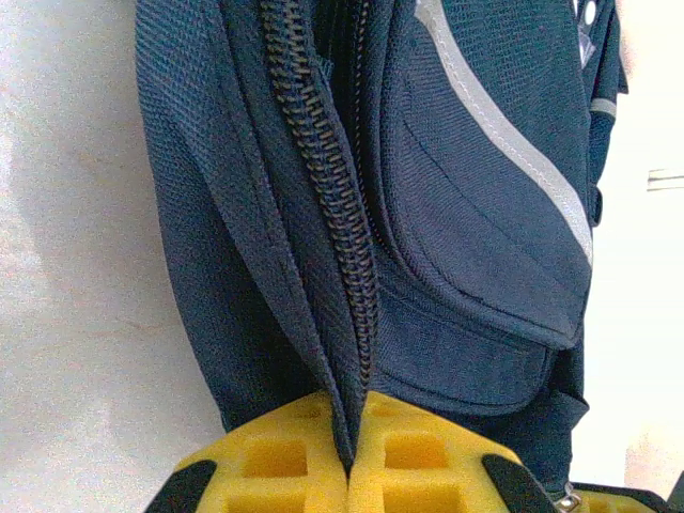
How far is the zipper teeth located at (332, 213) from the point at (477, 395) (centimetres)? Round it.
~14cm
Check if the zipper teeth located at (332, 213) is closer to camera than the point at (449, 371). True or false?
true
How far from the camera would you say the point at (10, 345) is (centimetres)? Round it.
~10cm
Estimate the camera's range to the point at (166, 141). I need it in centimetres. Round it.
~7cm
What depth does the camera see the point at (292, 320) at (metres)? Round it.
~0.07m
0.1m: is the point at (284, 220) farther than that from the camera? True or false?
false
